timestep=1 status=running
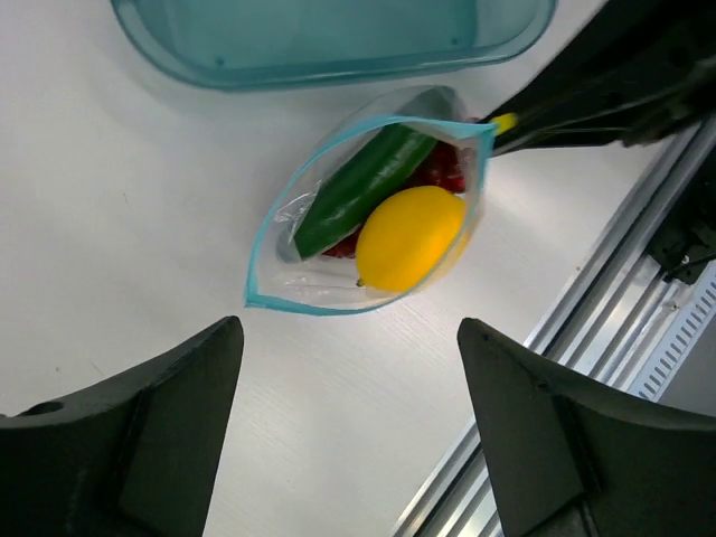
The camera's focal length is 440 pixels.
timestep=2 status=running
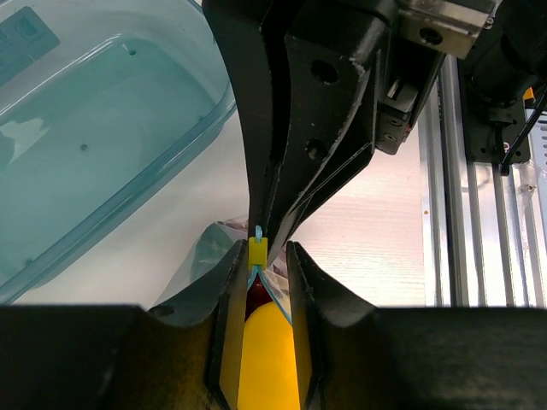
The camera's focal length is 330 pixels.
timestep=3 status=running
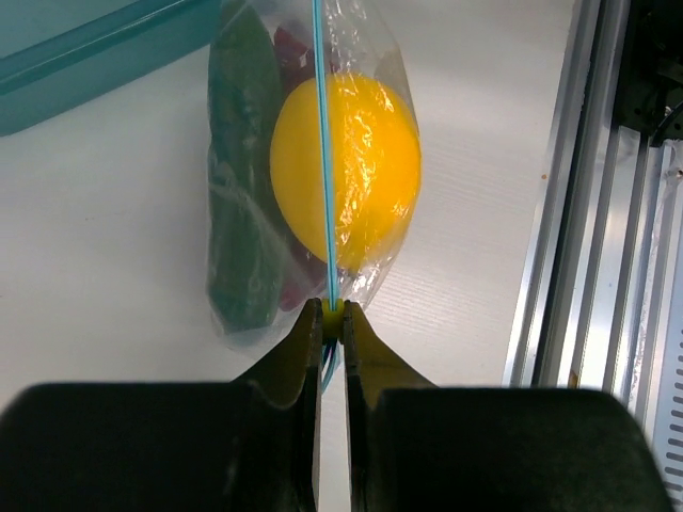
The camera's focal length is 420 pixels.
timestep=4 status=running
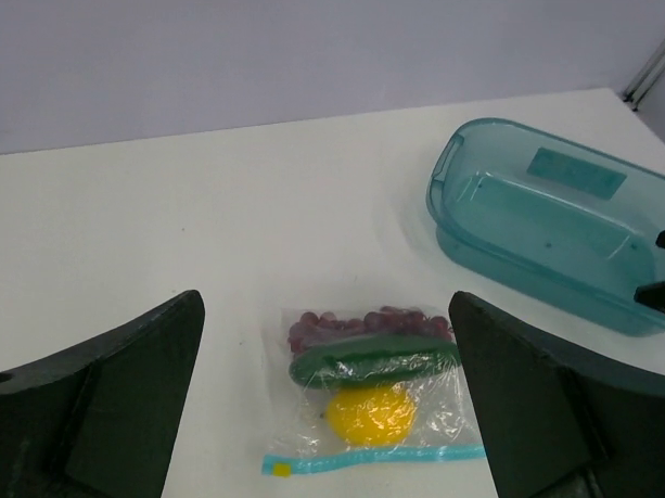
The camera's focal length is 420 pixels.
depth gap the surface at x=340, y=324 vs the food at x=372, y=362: 9 centimeters
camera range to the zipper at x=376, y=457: 41 centimeters
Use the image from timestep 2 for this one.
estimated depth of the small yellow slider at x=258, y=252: 15 centimeters
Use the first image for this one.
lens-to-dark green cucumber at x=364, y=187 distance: 30 centimeters
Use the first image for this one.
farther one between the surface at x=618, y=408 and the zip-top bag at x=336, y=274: the zip-top bag at x=336, y=274
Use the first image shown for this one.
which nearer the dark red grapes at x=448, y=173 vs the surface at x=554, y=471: the surface at x=554, y=471
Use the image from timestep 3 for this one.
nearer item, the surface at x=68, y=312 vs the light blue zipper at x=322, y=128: the light blue zipper at x=322, y=128
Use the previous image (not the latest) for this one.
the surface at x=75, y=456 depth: 3 centimeters
